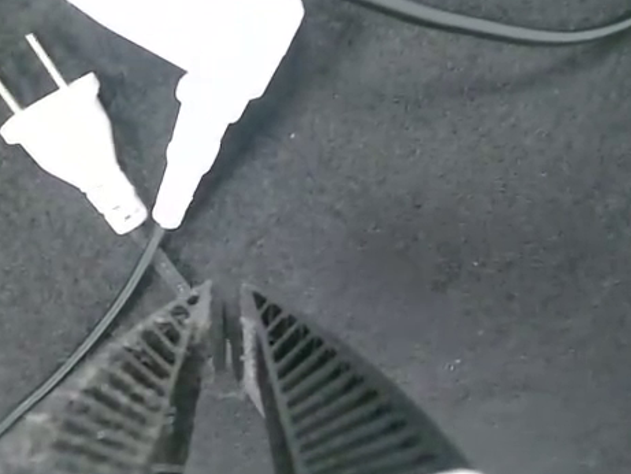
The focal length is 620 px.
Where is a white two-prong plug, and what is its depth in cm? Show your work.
Pixel: (67, 129)
Opposite edges: (27, 152), (109, 121)
Apparent size = √((109 - 27)² + (152 - 121)²) = 88 px
Real size ≈ 2.2 cm
Distance from the camera = focal length × real size / apparent size = 620 × 2.2 / 88 = 15.5 cm
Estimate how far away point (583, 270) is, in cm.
17.7
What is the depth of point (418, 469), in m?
0.09
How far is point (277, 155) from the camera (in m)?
0.16
